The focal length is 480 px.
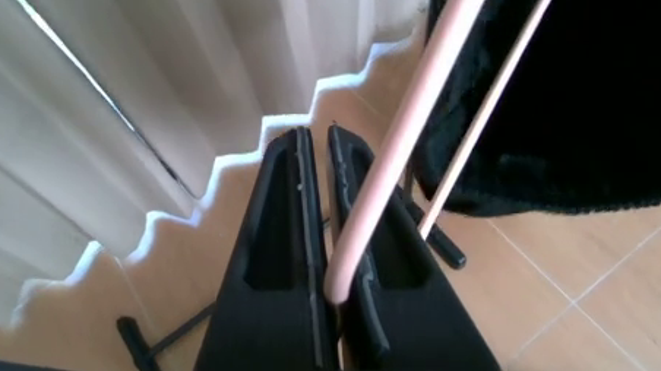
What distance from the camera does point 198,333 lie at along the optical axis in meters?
1.17

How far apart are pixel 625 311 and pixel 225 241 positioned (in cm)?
96.5

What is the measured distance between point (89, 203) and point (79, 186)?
2.73 inches

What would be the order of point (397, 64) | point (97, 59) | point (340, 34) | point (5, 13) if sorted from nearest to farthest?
1. point (5, 13)
2. point (97, 59)
3. point (340, 34)
4. point (397, 64)

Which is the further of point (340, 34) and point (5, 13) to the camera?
point (340, 34)

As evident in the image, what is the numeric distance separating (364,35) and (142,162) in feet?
2.12

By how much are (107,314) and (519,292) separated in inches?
40.98

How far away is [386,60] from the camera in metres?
1.41

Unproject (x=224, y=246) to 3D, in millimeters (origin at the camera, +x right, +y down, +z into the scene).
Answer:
(-288, 164, 1272)

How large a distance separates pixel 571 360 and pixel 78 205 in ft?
3.80

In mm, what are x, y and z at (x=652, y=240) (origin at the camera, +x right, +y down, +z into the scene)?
(764, 130, 1217)

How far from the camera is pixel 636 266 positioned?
3.922 ft

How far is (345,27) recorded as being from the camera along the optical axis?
3.758ft

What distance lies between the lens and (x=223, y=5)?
884mm

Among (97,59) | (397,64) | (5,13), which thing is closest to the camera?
(5,13)

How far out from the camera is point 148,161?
1.06 metres

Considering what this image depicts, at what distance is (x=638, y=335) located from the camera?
3.722 feet

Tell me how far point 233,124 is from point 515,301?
31.36 inches

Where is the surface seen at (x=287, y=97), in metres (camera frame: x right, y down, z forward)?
(-0.112, -0.227, 1.212)

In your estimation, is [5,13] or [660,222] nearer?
[5,13]

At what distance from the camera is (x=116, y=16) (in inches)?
30.15

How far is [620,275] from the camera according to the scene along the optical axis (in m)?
1.19

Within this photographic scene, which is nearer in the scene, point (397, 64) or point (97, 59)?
point (97, 59)
